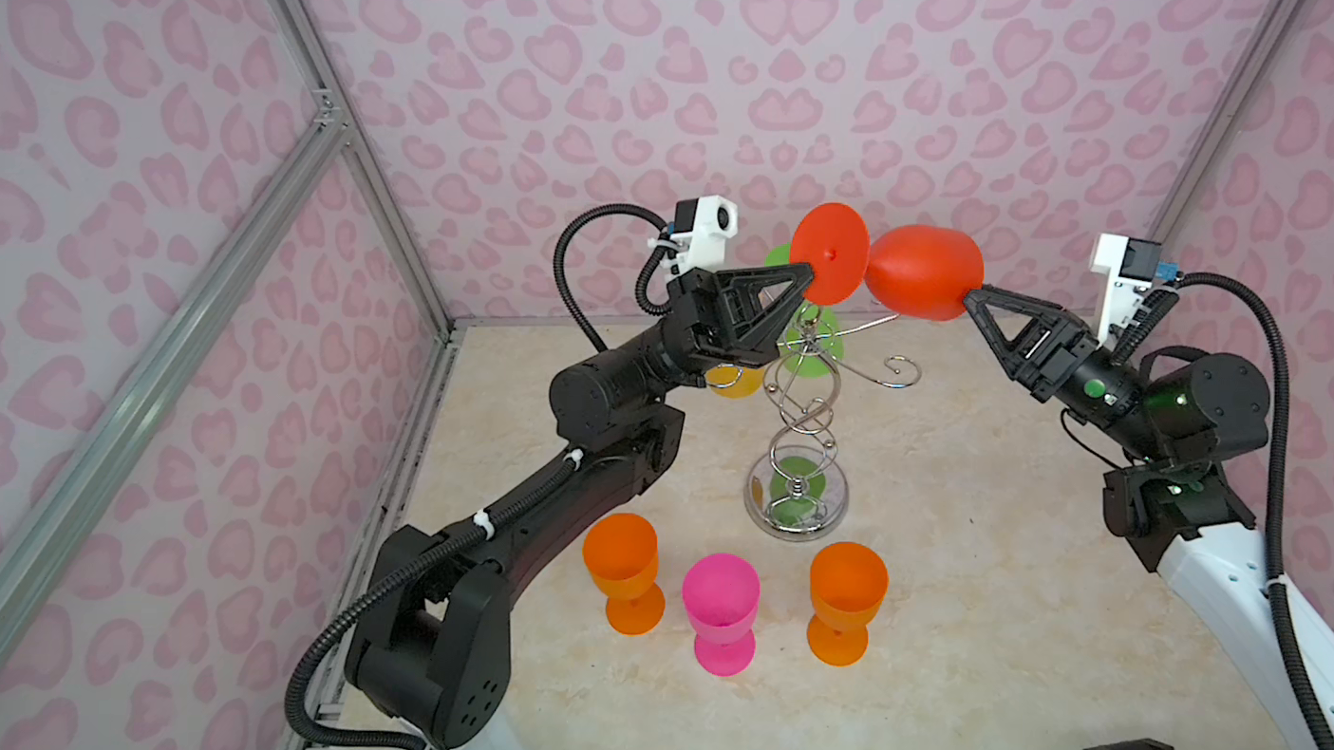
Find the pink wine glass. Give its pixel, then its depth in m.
(723, 615), 0.730 m
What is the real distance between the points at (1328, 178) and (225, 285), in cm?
122.5
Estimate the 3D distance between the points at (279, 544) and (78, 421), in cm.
30.6
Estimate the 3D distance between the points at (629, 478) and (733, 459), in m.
0.454
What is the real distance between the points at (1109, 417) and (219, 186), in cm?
91.8
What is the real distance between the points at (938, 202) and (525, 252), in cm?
65.6
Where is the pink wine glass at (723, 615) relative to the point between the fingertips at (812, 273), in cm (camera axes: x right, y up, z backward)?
-7.3, -32.3, -19.0
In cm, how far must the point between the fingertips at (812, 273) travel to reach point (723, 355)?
9.8
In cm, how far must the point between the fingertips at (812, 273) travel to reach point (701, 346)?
10.1
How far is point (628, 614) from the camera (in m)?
0.898
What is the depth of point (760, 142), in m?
1.015
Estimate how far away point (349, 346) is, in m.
1.007
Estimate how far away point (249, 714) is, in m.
0.799
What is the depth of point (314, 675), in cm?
40.4
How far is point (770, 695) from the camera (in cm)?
84.0
